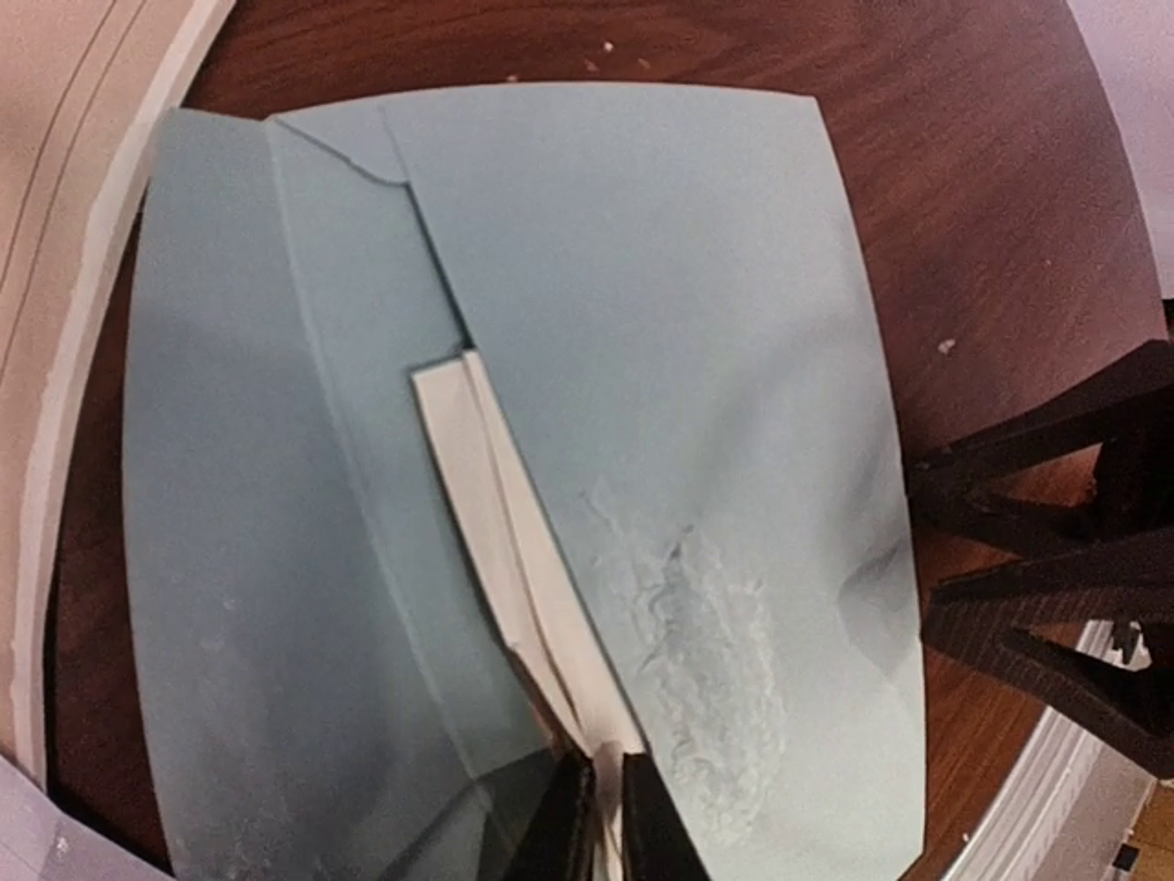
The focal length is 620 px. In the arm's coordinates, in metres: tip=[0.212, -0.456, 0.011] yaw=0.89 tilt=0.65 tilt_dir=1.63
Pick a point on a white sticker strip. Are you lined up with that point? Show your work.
White sticker strip: pixel (505, 533)
Where the gripper would land if lowered straight down: (609, 780)
Offset right in the image ≈ -0.016 m
Offset up in the image ≈ 0.042 m
Image right, in the arm's axes = (cos(yaw), sin(yaw)) = (cos(0.89), sin(0.89)) = (0.629, 0.777)
Image up, in the arm's axes = (-sin(yaw), cos(yaw)) = (-0.777, 0.629)
Move = offset right · image right + offset up · image up = -0.016 · (0.629, 0.777) + 0.042 · (-0.777, 0.629) = (-0.043, 0.014) m
Target = tip + move = (0.212, -0.456) + (-0.043, 0.014) = (0.169, -0.442) m
Distance to move = √((-0.043)² + 0.014²) = 0.045 m
Lined up (within 0.02 m)? 0.045 ≥ 0.02, so no
